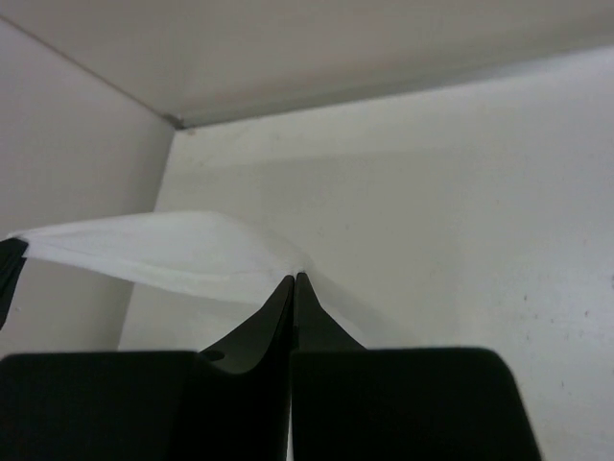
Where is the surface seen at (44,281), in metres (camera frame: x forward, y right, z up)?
(0.685, -0.485, -0.088)

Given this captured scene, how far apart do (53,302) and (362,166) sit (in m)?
0.62

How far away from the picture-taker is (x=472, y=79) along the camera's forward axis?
487mm

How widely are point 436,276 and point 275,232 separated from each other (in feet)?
0.83

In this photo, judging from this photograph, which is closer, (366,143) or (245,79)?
(366,143)

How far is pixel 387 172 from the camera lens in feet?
1.70

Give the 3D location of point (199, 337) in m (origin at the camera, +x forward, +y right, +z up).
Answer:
(0.627, -0.183, -0.173)

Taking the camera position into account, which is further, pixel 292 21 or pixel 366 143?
pixel 366 143

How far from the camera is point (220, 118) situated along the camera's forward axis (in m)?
0.75

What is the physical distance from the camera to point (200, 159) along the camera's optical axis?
29.38 inches

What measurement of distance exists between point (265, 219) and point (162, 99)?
372 millimetres

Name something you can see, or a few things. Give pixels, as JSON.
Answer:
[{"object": "garment", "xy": [173, 250]}]

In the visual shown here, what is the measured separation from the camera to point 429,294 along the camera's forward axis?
44.7cm

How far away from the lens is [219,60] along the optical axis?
1.935 feet

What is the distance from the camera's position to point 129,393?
0.03 m

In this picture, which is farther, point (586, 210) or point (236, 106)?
point (236, 106)

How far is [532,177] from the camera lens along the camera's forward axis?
1.375 ft

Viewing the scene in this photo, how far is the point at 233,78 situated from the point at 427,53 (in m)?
0.32
